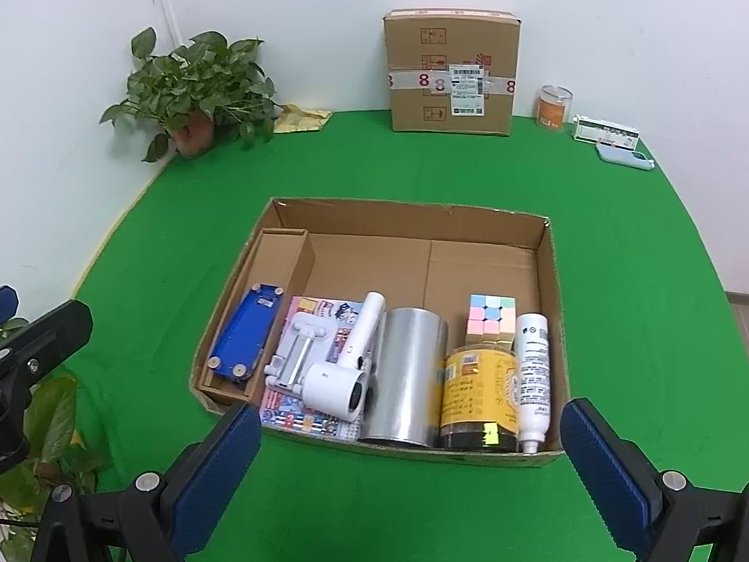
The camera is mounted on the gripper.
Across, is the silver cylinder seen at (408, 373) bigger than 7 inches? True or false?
False.
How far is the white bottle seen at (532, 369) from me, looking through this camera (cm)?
About 43.7 centimeters.
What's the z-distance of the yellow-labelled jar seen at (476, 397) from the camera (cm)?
About 38.4 centimeters.
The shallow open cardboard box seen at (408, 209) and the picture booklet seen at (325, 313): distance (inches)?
About 8.7 inches.
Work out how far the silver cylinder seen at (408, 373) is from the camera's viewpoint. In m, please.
About 0.402 meters.
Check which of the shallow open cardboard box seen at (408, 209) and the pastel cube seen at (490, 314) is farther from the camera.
The shallow open cardboard box.
